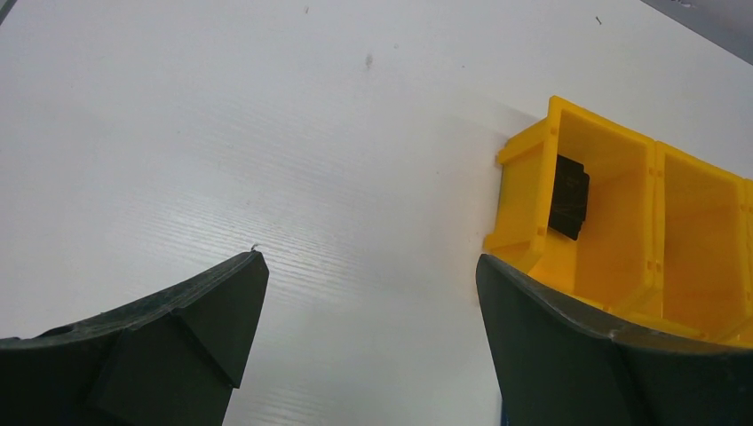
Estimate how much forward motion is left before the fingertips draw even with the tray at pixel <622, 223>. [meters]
0.137 m
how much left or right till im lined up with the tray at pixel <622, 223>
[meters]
right 0.222 m
